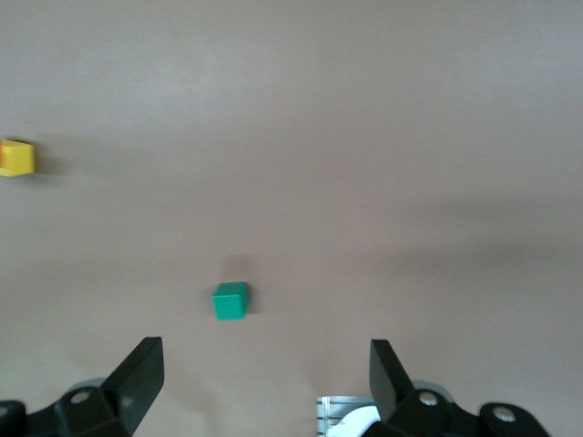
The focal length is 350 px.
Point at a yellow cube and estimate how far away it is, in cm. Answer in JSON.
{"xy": [16, 157], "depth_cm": 57.6}
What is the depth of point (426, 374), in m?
0.67
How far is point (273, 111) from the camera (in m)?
0.56
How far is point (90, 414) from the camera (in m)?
0.10
